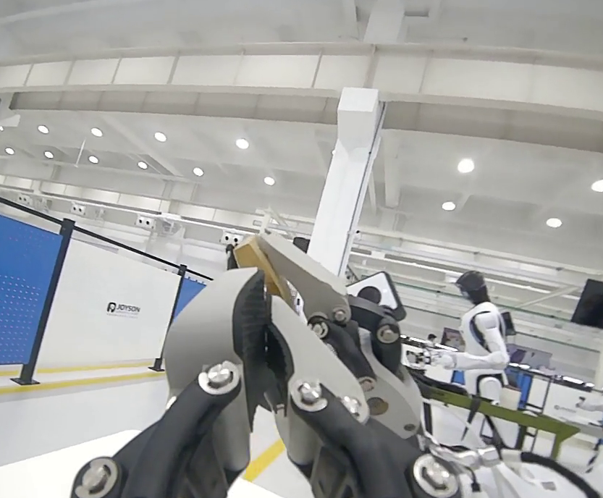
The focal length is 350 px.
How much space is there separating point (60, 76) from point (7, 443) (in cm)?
605.1

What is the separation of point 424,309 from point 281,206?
11.613ft

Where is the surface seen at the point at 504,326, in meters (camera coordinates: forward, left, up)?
(2.225, -1.307, -0.492)

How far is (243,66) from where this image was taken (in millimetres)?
4913

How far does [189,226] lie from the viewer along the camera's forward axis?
7.255 metres

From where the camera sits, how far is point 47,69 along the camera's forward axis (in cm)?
557.9

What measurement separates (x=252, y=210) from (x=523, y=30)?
4.888m

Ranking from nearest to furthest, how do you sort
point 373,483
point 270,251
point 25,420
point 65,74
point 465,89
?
point 373,483
point 270,251
point 25,420
point 465,89
point 65,74

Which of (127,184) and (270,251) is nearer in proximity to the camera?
(270,251)

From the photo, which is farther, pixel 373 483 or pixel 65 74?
pixel 65 74

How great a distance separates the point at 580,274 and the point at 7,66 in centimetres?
1048.0

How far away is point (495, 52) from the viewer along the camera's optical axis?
395.2 cm

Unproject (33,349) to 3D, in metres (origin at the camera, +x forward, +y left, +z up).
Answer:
(2.104, 1.804, -0.655)

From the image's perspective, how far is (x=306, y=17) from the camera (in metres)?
4.828

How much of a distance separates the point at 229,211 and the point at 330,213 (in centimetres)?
346.1

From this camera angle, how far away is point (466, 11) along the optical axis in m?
4.205

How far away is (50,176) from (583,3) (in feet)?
30.241

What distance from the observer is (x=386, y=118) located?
4.666 meters

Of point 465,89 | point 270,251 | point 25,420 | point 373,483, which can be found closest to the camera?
point 373,483

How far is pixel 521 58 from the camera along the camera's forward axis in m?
3.898

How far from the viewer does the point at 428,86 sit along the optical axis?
162.22 inches

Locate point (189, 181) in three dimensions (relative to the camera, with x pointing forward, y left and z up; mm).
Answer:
(7353, 2344, 1407)
